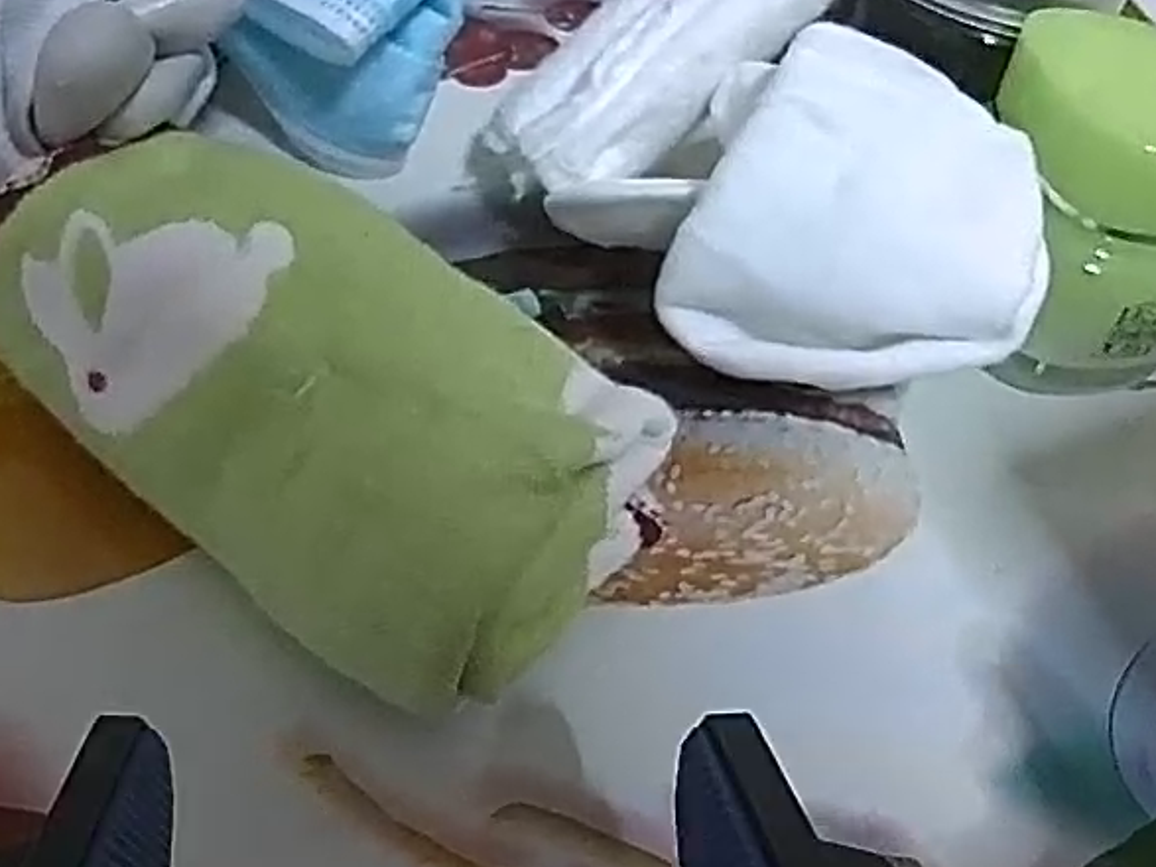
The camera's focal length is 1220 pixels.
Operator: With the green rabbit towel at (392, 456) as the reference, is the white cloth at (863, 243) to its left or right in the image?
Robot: right
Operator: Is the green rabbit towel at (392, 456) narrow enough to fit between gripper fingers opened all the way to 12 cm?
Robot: Yes
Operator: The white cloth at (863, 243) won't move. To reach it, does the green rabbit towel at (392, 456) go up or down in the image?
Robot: up
